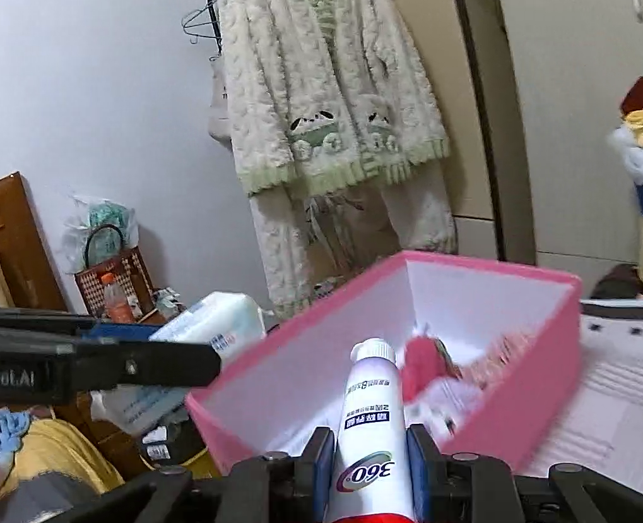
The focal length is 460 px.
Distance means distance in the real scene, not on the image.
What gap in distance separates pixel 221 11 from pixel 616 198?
99.7cm

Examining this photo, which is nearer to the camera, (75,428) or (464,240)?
(75,428)

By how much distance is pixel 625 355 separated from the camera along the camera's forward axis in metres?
0.413

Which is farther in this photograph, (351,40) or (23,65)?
(23,65)

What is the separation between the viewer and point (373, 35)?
112.0 cm

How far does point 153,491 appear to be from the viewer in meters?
0.078

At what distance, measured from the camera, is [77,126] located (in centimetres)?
133.6

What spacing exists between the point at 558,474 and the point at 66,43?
1.671m

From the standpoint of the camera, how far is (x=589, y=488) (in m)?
0.070

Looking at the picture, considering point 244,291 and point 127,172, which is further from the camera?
point 244,291

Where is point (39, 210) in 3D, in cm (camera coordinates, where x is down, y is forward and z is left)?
(-19.3, 130.9, 90.2)

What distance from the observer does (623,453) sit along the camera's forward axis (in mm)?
298

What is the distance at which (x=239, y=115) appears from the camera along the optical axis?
1025 mm

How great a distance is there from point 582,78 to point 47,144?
1.483m

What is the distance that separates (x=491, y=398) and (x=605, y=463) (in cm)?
14.6

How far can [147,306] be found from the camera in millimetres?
1292

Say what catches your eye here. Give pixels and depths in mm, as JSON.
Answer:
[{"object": "toothpaste tube", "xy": [374, 451], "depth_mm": 124}]

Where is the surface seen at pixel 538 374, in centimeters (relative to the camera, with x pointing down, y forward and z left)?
(7.9, 31.0, -15.8)
